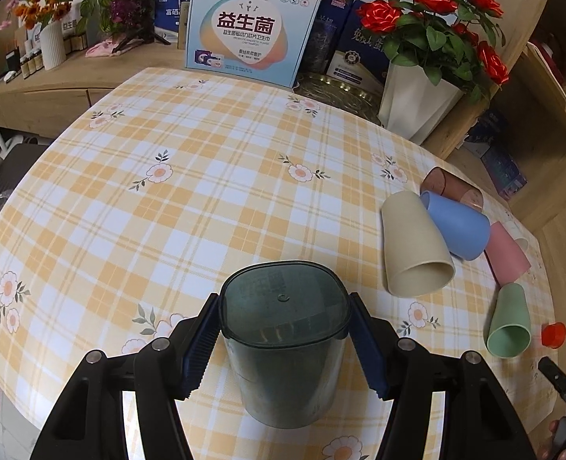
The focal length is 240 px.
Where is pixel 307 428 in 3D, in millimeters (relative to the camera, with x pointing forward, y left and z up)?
(151, -20, -162)

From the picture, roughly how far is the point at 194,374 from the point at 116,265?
168mm

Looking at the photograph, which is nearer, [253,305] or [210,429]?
[253,305]

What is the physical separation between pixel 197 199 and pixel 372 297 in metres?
0.206

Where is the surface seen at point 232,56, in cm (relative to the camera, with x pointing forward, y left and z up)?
(44.2, 11.3, 39.3)

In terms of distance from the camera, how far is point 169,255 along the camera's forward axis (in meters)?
0.204

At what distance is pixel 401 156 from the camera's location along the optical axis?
0.398 metres

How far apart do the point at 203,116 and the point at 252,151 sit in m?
0.105

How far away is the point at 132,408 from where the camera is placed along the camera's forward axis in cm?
12.5

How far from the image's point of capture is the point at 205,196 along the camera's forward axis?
0.246 meters

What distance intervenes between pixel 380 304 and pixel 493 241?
27.7cm

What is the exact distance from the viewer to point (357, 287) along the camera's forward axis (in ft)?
0.762

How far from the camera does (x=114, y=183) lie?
0.226m

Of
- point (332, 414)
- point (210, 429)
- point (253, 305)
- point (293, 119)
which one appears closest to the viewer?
point (253, 305)

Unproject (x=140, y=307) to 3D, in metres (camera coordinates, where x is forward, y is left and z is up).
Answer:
(0.172, 0.119, -0.064)

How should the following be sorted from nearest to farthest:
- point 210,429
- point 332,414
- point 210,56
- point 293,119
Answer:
1. point 210,429
2. point 332,414
3. point 293,119
4. point 210,56

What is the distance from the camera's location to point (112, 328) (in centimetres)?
15.5

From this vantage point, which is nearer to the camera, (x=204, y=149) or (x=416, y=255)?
(x=416, y=255)

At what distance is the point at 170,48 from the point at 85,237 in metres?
0.686

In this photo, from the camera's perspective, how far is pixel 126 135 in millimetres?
268

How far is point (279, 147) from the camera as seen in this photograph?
12.50 inches

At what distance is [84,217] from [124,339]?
0.136 metres

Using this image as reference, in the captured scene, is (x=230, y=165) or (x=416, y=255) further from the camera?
(x=230, y=165)
